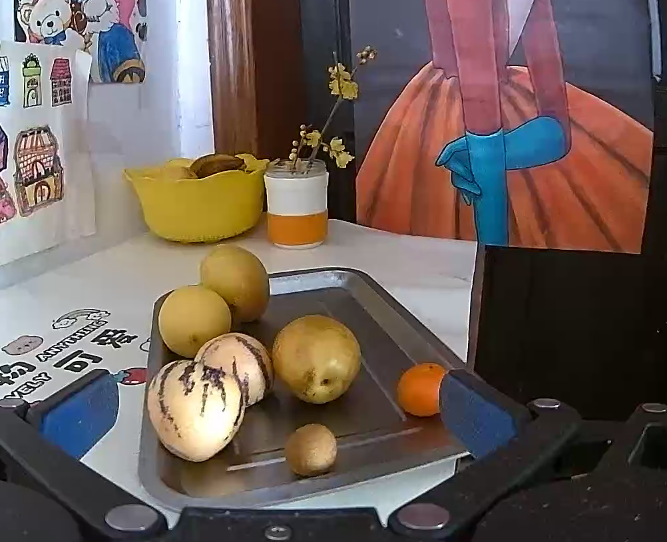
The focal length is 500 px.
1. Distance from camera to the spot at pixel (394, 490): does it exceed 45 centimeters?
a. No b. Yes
a.
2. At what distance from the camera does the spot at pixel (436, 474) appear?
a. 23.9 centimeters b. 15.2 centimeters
a.
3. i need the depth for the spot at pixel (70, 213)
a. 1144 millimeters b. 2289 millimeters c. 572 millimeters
c.
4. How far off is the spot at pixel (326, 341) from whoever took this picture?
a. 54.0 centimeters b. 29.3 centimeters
b.
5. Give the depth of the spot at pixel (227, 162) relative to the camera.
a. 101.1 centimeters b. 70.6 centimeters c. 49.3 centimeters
b.
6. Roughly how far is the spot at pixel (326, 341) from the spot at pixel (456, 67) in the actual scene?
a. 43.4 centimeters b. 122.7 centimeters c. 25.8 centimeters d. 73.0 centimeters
d.
